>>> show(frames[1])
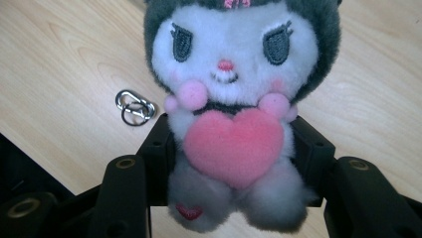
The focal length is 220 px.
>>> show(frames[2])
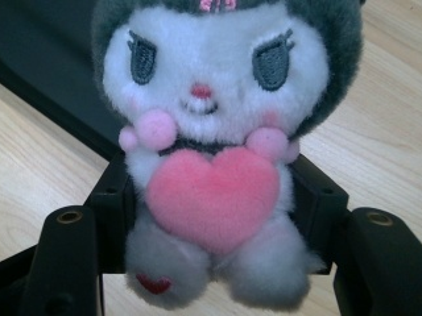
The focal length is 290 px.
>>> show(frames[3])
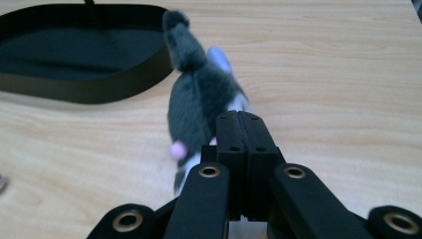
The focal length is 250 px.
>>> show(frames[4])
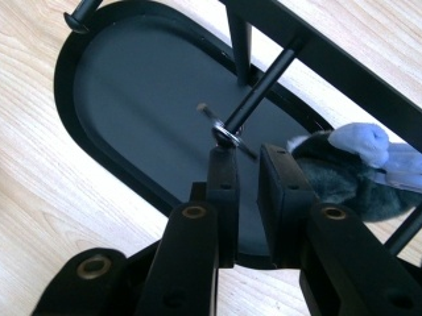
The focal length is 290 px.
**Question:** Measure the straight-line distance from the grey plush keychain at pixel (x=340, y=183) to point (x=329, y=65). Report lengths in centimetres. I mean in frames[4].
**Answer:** 5.9 centimeters

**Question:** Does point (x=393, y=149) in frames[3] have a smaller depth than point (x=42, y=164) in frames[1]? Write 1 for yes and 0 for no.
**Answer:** 1

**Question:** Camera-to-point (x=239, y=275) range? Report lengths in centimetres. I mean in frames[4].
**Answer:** 28.2 centimeters

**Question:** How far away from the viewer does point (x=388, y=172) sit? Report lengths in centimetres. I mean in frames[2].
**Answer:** 22.6 centimeters

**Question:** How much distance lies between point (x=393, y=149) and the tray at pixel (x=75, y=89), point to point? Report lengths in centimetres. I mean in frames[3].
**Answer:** 26.1 centimeters

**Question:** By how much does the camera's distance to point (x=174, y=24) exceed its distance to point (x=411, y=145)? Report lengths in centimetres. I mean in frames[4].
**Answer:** 18.2 centimeters

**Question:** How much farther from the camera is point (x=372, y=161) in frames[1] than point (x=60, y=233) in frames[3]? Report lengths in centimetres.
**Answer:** 7.3 centimeters

